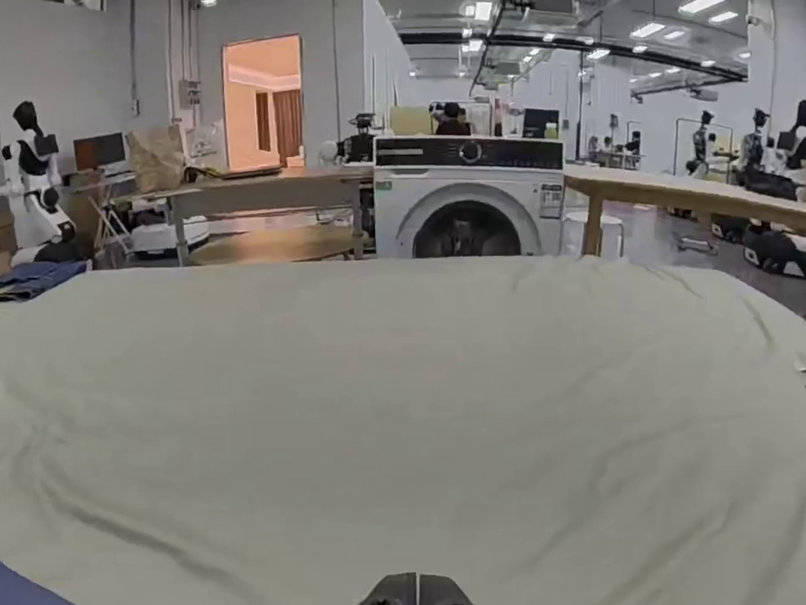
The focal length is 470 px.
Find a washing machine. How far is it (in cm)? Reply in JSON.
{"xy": [451, 194], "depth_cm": 137.1}
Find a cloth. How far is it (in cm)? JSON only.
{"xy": [34, 279], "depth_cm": 92.7}
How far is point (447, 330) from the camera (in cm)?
65.3
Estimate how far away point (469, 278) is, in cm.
88.3
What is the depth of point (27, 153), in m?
2.579
